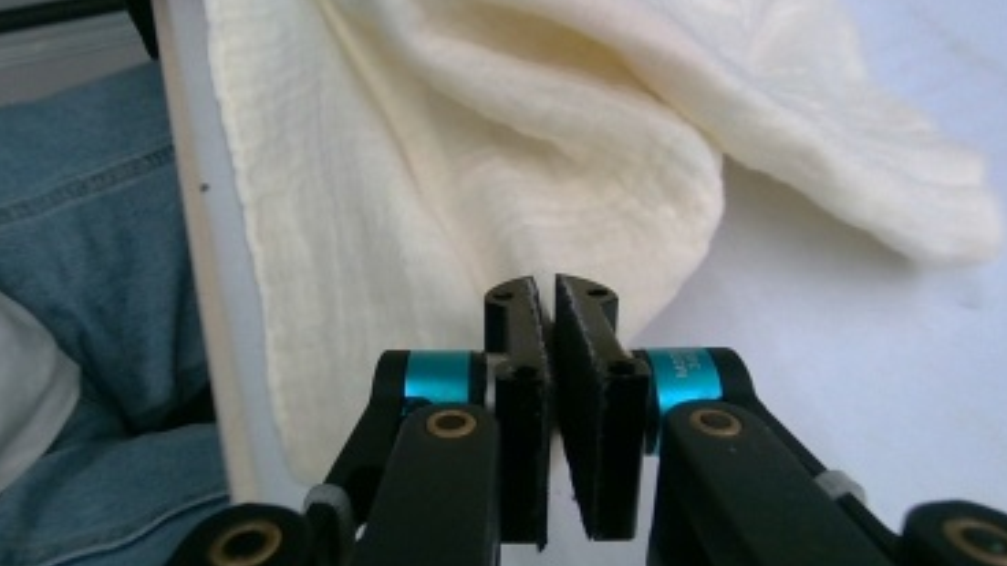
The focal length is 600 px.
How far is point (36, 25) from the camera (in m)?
1.17
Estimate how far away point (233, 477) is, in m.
0.14
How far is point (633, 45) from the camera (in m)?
0.15
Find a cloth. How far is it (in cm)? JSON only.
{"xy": [482, 127], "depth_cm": 17.6}
